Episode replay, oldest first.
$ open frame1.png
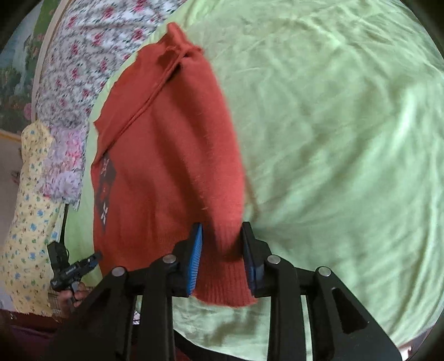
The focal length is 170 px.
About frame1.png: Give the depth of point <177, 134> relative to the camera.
Roughly 16.7 cm
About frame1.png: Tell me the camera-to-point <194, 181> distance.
Roughly 13.5 cm
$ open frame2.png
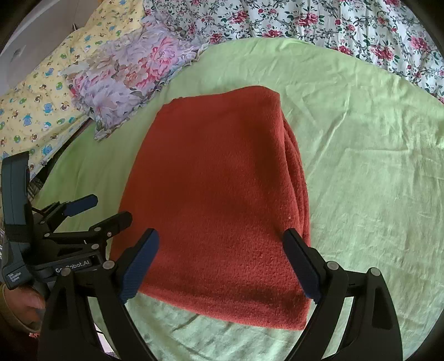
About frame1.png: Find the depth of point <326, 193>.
Roughly 8.3 cm
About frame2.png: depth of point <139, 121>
Roughly 34.7 cm
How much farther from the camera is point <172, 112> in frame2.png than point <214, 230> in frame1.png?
14.8 cm
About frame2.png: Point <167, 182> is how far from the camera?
Roughly 19.5 cm
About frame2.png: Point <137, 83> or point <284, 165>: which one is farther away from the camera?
Point <137, 83>
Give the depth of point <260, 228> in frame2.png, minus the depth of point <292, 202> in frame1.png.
4.1 cm
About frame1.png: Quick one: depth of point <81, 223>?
Roughly 46.2 cm
